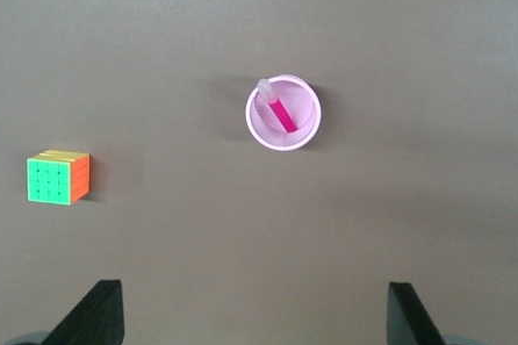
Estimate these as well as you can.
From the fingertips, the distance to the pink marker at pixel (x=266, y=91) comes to 15 inches.
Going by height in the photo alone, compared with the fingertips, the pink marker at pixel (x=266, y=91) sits higher.
